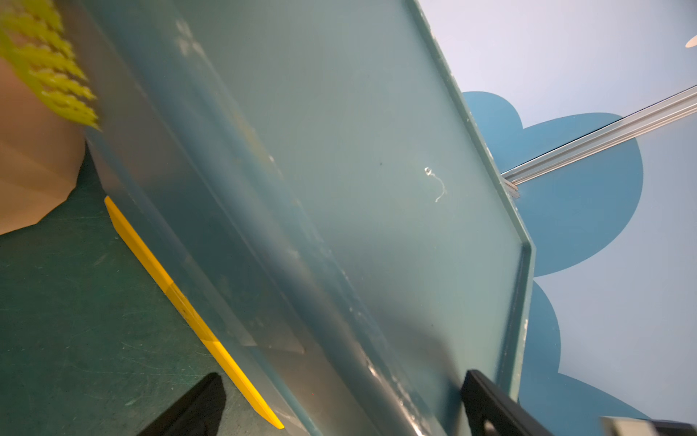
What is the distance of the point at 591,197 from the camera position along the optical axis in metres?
0.561

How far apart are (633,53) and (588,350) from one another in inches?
22.14

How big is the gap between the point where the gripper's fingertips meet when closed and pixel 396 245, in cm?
4.7

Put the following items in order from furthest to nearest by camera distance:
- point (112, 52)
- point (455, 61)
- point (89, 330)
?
1. point (455, 61)
2. point (89, 330)
3. point (112, 52)

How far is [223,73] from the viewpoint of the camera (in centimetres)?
6.5

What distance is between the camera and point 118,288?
7.89 inches

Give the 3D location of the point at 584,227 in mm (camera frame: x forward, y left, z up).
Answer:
(570, -556, -5)

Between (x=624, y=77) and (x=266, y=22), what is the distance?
0.634 meters

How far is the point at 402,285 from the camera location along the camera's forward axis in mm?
96

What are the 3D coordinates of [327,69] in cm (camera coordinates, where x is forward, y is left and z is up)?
(9.1, 0.7, 5.4)

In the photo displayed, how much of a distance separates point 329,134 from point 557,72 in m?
0.526

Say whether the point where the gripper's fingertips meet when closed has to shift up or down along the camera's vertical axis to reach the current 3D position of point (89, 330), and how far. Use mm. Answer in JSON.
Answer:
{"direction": "down", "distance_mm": 25}

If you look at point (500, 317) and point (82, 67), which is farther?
point (500, 317)

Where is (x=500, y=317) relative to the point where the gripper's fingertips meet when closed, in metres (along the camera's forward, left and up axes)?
(0.047, -0.089, 0.000)

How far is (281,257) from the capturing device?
0.066m

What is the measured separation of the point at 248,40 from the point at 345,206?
0.053 metres

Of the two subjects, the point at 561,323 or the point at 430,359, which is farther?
the point at 561,323

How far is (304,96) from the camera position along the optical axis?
8.0cm

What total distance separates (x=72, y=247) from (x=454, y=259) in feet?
0.911

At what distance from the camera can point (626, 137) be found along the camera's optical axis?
0.514 metres

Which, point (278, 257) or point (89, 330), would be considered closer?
point (278, 257)

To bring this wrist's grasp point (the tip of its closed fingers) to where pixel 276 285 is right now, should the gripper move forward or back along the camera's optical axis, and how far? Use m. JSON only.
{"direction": "back", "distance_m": 0.026}

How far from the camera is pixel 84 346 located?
182mm

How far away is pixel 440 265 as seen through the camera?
11.7cm

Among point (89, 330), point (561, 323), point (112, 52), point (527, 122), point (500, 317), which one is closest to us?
point (112, 52)

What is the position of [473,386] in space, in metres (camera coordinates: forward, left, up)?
(0.081, -0.042, -0.050)
